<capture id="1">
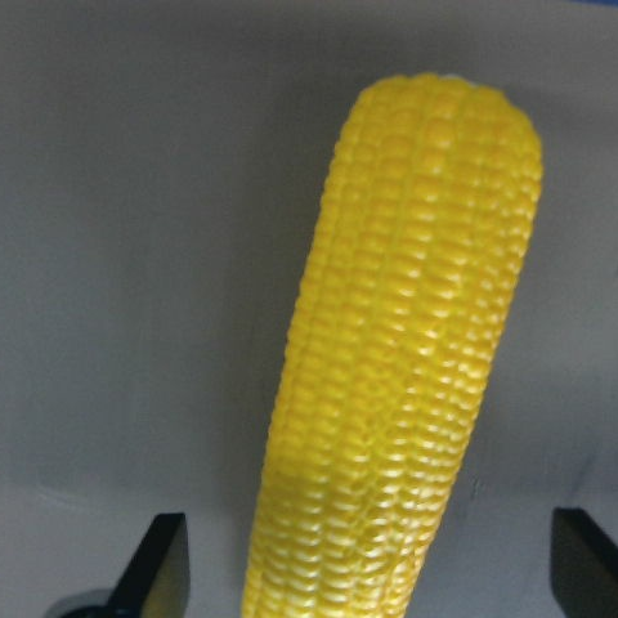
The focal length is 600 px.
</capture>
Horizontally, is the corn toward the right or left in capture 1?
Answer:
right
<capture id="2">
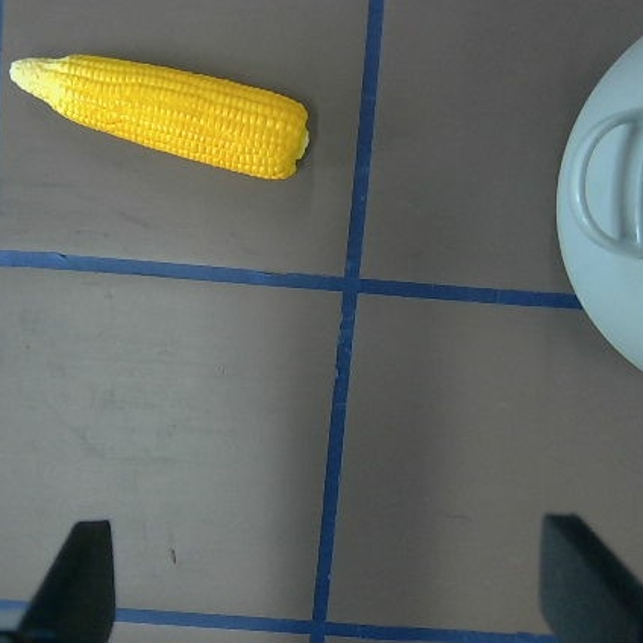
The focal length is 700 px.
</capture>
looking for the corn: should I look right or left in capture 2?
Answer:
left
